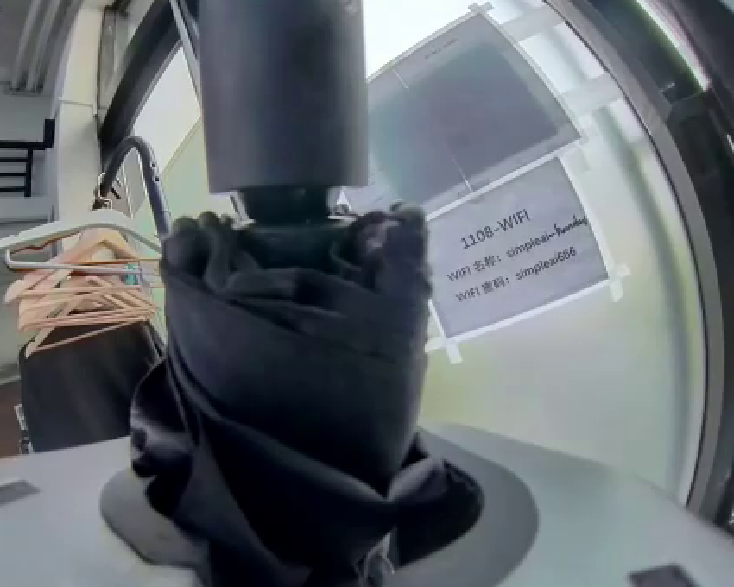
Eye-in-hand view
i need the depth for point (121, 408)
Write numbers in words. fifty-five centimetres
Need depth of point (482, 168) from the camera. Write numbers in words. forty centimetres
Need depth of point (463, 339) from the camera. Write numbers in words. forty-seven centimetres
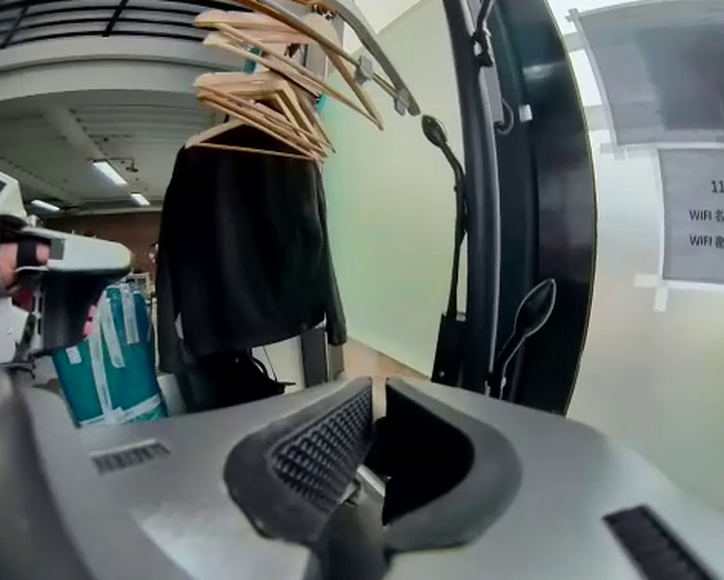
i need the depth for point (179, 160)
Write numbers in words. fifty centimetres
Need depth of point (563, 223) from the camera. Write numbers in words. thirty centimetres
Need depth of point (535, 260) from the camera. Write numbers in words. thirty-three centimetres
